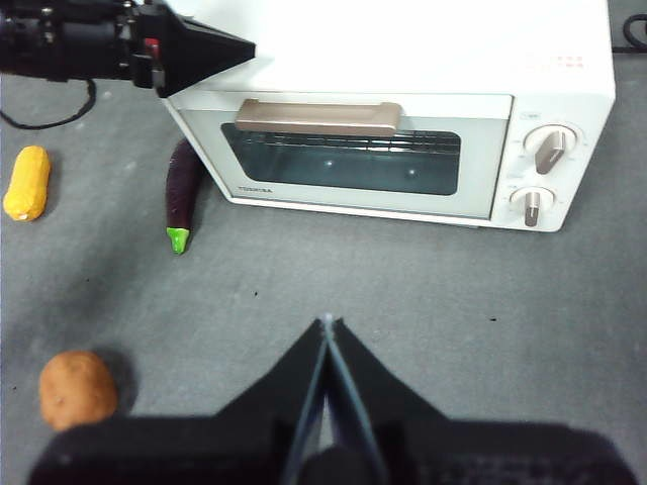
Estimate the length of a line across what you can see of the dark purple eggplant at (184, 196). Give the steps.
Actual size ≈ 3.5 cm
Endpoints: (166, 192), (195, 199)
Size in pixels = √((195 - 166)² + (199 - 192)²) = 30 px
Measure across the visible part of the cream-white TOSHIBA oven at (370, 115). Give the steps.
Actual size ≈ 35.5 cm
Endpoints: (173, 115), (607, 115)
Size in pixels = 607 - 173 = 434 px
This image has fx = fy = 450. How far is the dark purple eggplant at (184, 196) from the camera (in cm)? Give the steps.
Depth = focal length × actual size / size in pixels = 450 × 3.5 / 30 = 52.5 cm
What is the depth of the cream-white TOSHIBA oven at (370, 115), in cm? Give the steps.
Depth = focal length × actual size / size in pixels = 450 × 35.5 / 434 = 36.8 cm
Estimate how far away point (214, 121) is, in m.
0.423
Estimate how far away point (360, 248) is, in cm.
51.3
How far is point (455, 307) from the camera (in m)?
0.459
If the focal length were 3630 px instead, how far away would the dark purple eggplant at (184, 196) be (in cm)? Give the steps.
Depth = focal length × actual size / size in pixels = 3630 × 3.5 / 30 = 423.5 cm
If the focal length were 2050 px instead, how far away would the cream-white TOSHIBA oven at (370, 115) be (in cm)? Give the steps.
Depth = focal length × actual size / size in pixels = 2050 × 35.5 / 434 = 167.7 cm
